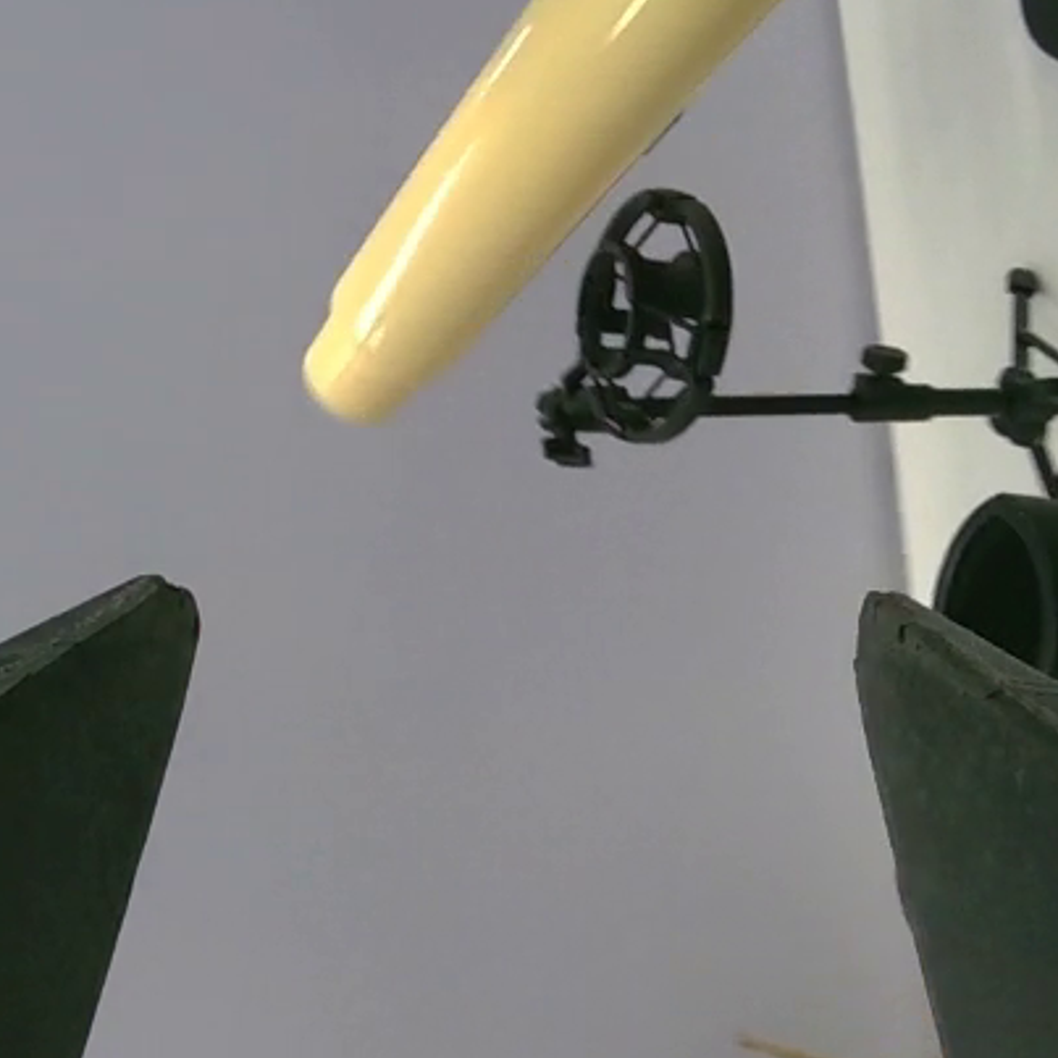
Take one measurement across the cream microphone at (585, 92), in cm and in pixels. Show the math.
True size ≈ 3.2 cm
Edge pixels: (513, 26), (647, 148)
Apparent size = √((647 − 513)² + (148 − 26)²) = 181 px
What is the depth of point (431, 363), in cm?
24.2
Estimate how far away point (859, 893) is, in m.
0.768
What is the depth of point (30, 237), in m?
0.678
